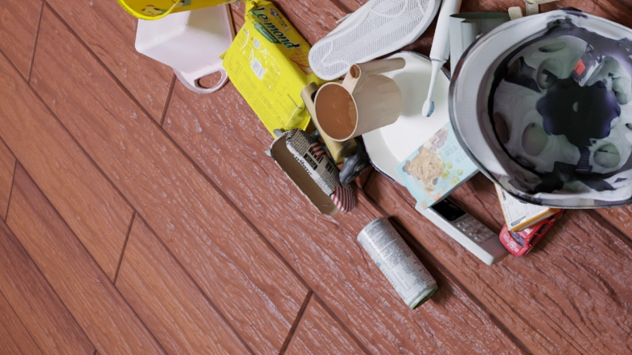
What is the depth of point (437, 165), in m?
0.98
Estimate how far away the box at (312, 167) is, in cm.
117.2
